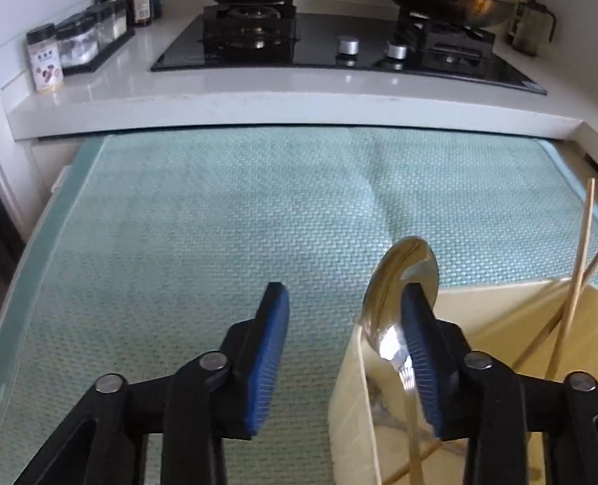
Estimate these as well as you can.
So which is further, point (351, 280) or the pale green woven mat at (230, 213)? Reply in plain English.
Answer: the pale green woven mat at (230, 213)
How far is point (158, 326) from me, looking through this camera? In metres, please. Reply in plain English.
Answer: Around 0.279 metres.
Point (310, 30) — depth? In metres, please. Reply in plain English.
Answer: That's 0.670 metres.
I'd like to know how much farther point (173, 159) is than point (249, 215) from where the camera is. In metres, please. Reply in plain English.
Answer: Point (173, 159) is farther by 0.059 metres.
Report the point-to-point distance between point (158, 326) and the pale green woven mat at (230, 213). In metres, please. Reply in plain English.
Answer: Roughly 0.145 metres.
What's the distance to point (463, 135) from the camera position? In metres, please. Reply in plain English.
Answer: That's 0.495 metres.
Estimate the distance that separates point (173, 159) and point (463, 135). In metres, please. Reply in plain English.
Answer: Around 0.425 metres.
